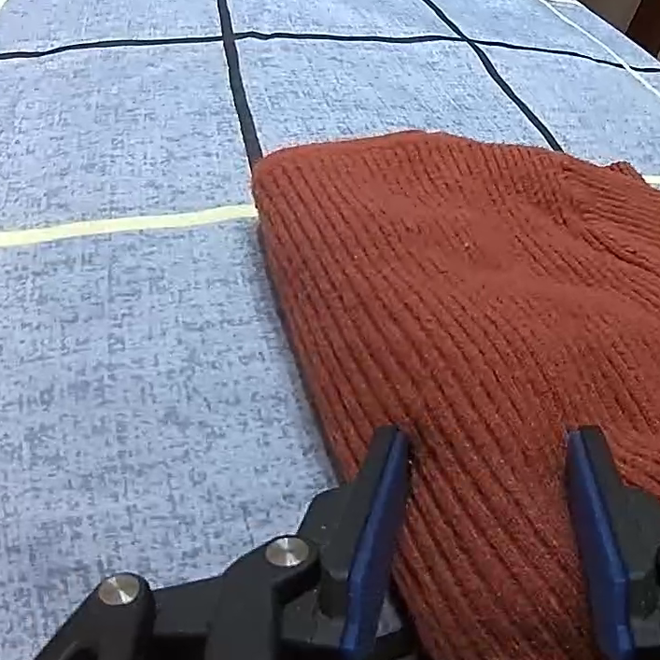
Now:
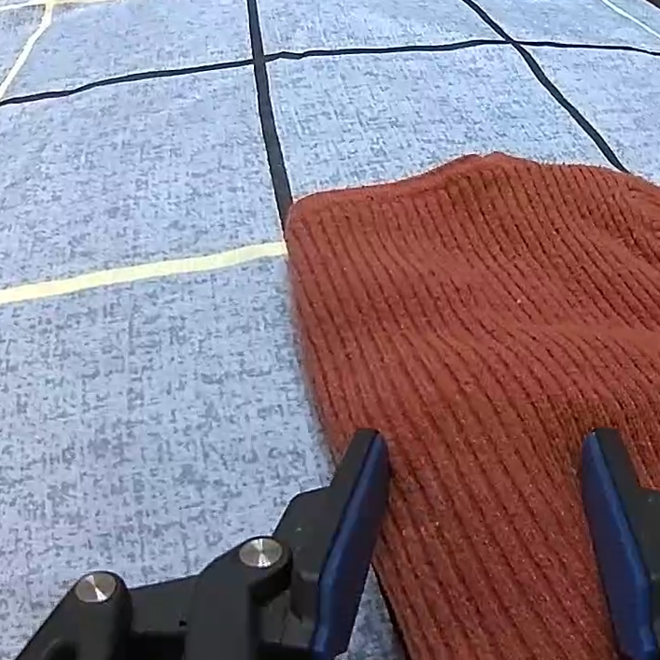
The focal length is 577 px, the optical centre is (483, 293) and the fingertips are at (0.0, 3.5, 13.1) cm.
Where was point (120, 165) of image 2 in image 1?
[95, 125]
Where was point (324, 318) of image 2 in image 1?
[297, 266]
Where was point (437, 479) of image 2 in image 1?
[408, 415]
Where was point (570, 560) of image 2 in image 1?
[537, 490]
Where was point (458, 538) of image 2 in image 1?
[433, 469]
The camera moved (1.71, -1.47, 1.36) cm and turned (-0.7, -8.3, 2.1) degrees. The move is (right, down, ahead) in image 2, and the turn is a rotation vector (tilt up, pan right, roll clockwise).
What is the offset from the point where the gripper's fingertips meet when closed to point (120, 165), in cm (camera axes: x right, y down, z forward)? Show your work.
Same point in image 1: (95, 125)
Lens distortion: too large to triangulate
Depth by eye ≈ 21.2 cm
Right of the camera ≈ -15.9 cm
Down from the camera ≈ -5.6 cm
Offset = (right, down, depth) - fingertips = (-15.9, -5.6, 21.2) - (0.0, 3.5, 13.1) = (-15.9, -9.1, 8.1) cm
Between the fingers? no
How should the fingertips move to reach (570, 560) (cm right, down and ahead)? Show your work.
Same point in image 1: (537, 490)
Lens distortion: too large to triangulate
Depth by eye ≈ 11.1 cm
Right of the camera ≈ 1.8 cm
Down from the camera ≈ 5.6 cm
Offset = (right, down, depth) - fingertips = (1.8, 5.6, 11.1) - (0.0, 3.5, 13.1) = (1.8, 2.1, -2.0) cm
Between the fingers? maybe
